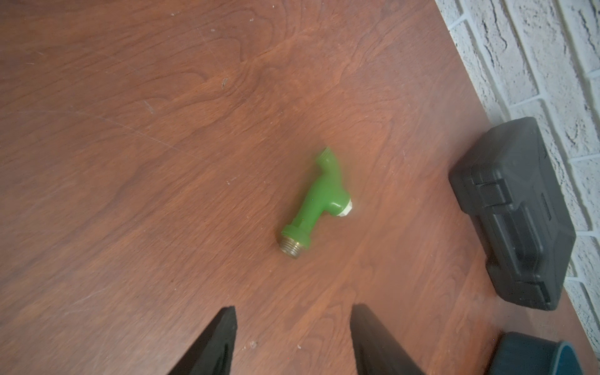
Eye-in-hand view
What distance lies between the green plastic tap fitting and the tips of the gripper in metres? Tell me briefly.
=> The fingertips are 0.117 m from the green plastic tap fitting.
